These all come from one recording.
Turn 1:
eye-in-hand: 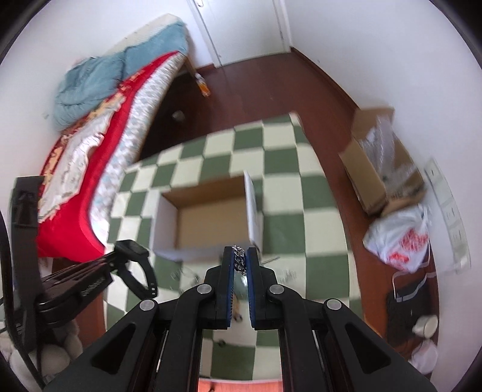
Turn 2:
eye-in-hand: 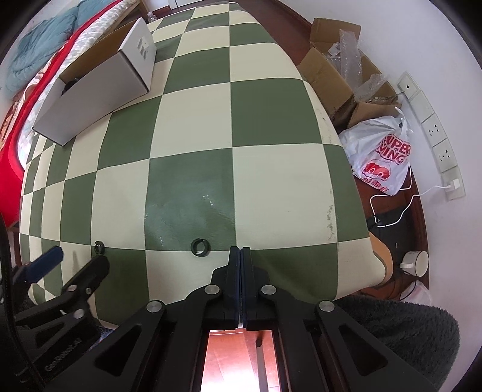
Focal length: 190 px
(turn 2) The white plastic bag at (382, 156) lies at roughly forty-one centimetres from the camera.
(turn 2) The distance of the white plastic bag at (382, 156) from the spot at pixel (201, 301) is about fifty-eight centimetres.
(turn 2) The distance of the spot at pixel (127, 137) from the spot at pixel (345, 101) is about fifty-nine centimetres.
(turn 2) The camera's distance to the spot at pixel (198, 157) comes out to fifteen centimetres.
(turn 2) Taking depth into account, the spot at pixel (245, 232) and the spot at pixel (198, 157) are seven centimetres apart.
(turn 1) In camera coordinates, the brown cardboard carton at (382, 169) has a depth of sixty-five centimetres.
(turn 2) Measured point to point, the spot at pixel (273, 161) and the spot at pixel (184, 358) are fourteen centimetres apart.
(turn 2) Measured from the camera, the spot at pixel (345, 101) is forty-five centimetres away.
